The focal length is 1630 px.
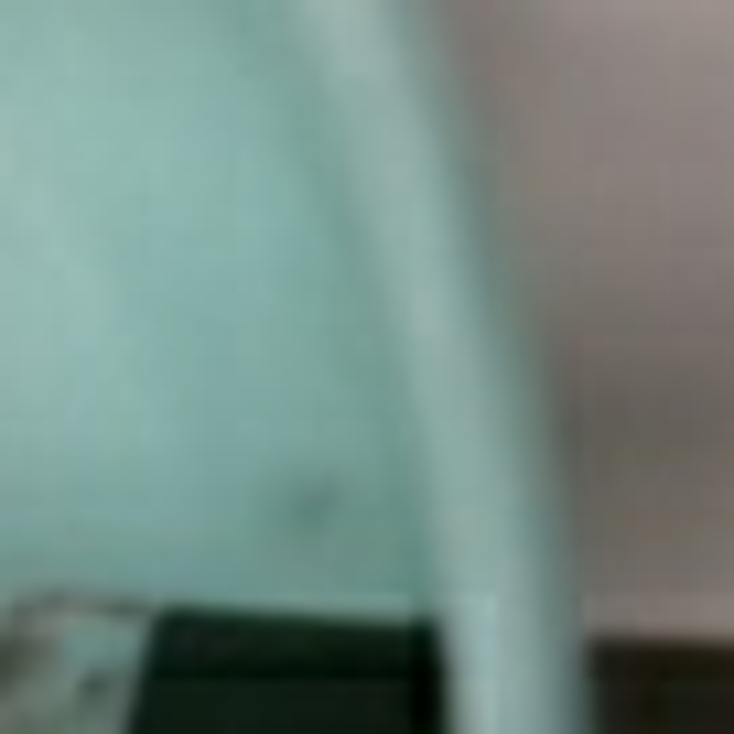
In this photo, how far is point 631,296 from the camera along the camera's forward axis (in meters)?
0.15

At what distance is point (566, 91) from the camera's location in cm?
14.9

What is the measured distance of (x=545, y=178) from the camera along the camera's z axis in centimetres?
15.0

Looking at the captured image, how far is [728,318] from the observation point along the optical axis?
150 millimetres

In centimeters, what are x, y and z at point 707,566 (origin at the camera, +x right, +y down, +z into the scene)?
(3.2, 1.9, 15.3)

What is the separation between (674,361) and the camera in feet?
0.50

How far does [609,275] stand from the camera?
0.496 ft

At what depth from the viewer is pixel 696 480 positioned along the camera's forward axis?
0.500 feet

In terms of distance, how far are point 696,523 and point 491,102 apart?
0.04 meters

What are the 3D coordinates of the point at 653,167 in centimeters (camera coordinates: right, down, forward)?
(2.6, -1.8, 14.9)

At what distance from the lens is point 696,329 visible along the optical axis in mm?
151

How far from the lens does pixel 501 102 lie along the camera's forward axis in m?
0.15

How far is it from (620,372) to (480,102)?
0.091ft

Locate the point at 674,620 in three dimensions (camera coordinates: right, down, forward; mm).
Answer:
(29, 24, 154)
